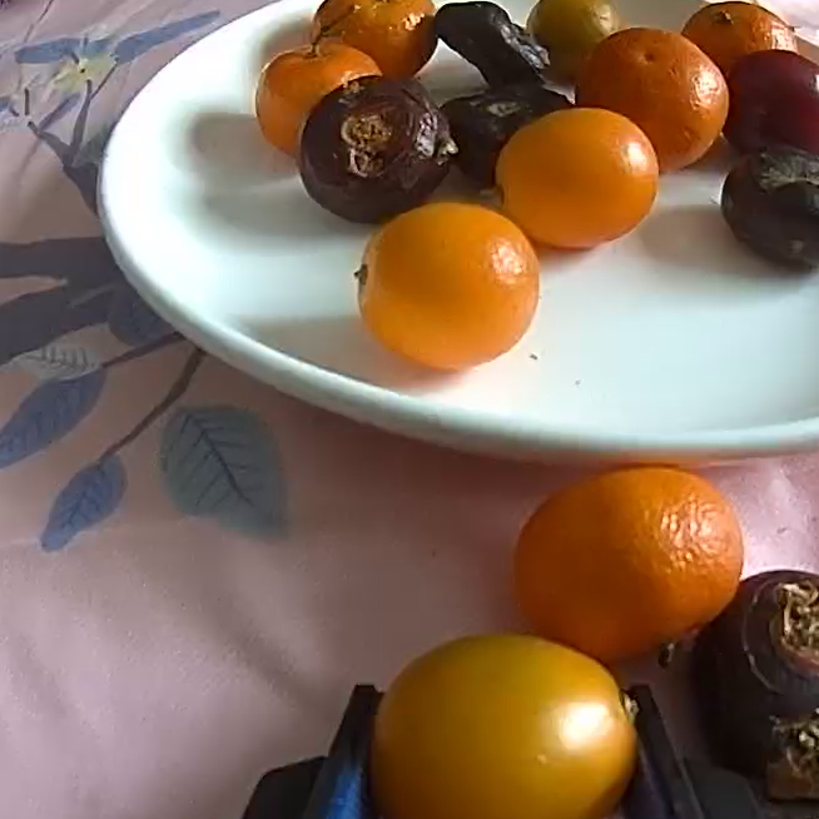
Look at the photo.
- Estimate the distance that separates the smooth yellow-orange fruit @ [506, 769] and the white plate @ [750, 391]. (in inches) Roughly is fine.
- 4 inches
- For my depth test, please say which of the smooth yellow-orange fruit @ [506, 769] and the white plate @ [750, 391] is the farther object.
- the white plate
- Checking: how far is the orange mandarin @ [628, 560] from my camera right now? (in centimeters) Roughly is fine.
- 11 centimeters
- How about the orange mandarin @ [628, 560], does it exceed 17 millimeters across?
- yes
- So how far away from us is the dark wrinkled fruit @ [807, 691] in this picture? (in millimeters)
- 112 millimeters
